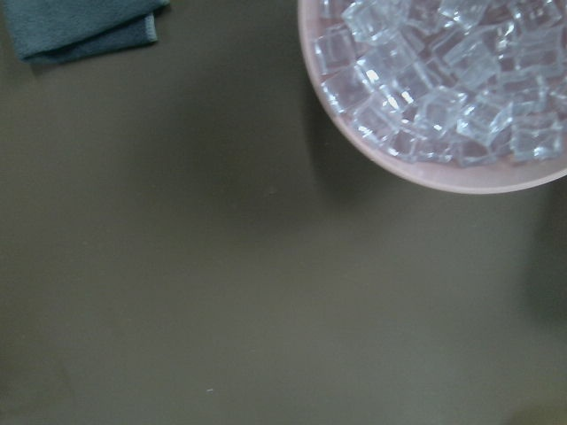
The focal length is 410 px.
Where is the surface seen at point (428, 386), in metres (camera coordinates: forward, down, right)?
(0.370, 0.159, 0.130)

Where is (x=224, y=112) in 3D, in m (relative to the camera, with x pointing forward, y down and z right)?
(0.332, -0.080, -0.049)

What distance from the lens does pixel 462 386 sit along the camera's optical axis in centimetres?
36.7

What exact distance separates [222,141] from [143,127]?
6.8cm

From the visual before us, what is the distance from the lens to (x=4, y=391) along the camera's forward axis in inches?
16.30

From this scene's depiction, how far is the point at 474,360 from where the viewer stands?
0.36 meters

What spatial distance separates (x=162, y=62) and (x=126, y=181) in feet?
0.34

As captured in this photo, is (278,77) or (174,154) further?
(174,154)

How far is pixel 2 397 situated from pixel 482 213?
495mm

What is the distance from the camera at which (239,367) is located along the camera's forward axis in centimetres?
38.4

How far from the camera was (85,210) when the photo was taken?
0.36 meters

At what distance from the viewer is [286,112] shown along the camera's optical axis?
0.33m

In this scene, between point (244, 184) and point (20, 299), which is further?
point (20, 299)

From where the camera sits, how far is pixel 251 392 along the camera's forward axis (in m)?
0.39

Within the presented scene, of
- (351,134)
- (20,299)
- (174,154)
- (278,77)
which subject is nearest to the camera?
(351,134)

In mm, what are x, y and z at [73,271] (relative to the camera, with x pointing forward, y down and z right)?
(377, 55, -195)

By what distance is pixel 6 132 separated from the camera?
1.161 ft

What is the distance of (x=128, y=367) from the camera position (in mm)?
394

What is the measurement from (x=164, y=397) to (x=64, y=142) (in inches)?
10.09

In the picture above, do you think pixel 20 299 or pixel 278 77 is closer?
pixel 278 77

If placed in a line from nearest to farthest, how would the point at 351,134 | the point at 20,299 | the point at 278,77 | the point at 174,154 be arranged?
the point at 351,134
the point at 278,77
the point at 174,154
the point at 20,299

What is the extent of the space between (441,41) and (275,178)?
0.515 feet

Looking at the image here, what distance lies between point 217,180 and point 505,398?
0.32 meters
